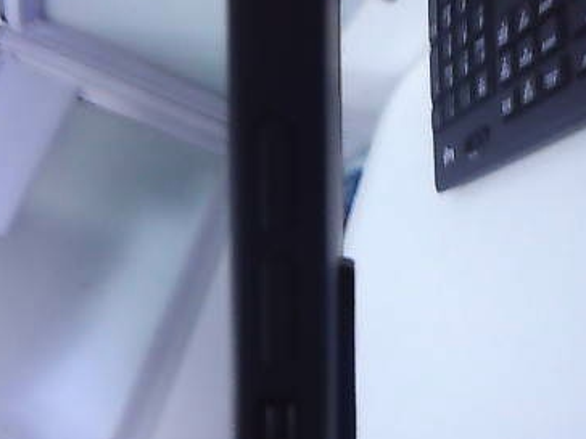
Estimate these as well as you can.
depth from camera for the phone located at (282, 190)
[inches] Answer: roughly 3.2 in
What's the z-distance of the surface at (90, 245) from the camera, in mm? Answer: roughly 784 mm
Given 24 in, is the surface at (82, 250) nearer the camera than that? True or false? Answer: false
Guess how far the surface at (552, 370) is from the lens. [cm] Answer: roughly 28.6 cm
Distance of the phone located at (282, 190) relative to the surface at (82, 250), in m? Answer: roughly 0.733 m
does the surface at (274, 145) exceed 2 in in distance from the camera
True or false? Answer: true
